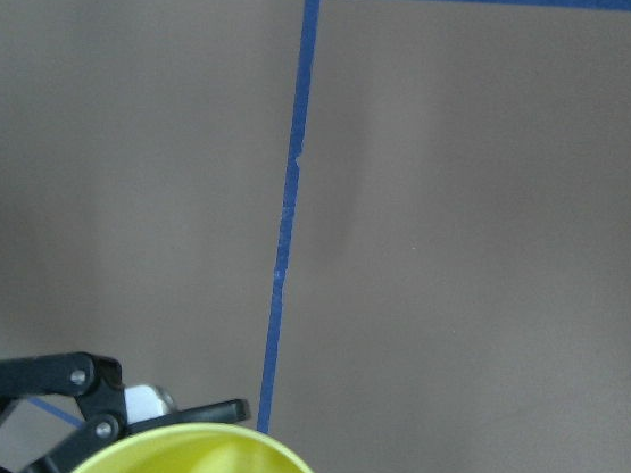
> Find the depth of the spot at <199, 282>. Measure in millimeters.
396 mm or so.
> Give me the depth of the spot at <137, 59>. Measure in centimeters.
Estimated at 37.2 cm.
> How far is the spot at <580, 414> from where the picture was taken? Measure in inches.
I'd estimate 11.8 in.
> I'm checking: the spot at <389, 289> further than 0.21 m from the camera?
yes
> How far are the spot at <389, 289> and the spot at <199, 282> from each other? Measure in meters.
That's roughly 0.149 m.
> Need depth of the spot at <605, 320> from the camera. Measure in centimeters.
The camera is 28.4 cm from the spot at <605, 320>.
